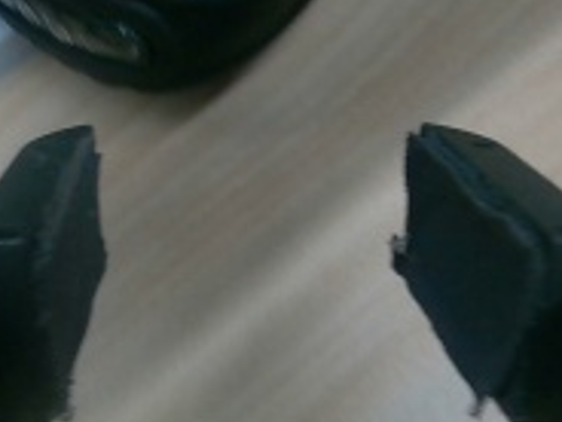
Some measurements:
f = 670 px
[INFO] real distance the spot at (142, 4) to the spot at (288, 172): 0.055 m
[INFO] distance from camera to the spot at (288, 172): 0.163 m
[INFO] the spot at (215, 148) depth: 0.164 m
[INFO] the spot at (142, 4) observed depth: 0.128 m
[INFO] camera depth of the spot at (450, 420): 0.145 m
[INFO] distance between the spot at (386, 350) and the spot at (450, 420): 0.019 m
